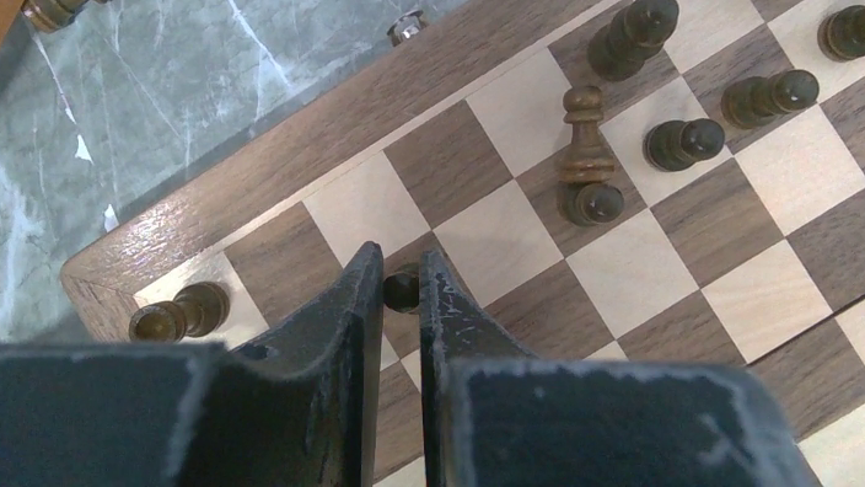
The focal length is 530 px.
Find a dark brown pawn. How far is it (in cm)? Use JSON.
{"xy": [759, 98], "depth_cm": 15.1}
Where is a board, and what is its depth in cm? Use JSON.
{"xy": [767, 266], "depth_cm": 16.4}
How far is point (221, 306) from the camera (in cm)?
16.8
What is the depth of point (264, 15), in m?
0.197
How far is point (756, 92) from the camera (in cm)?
15.2
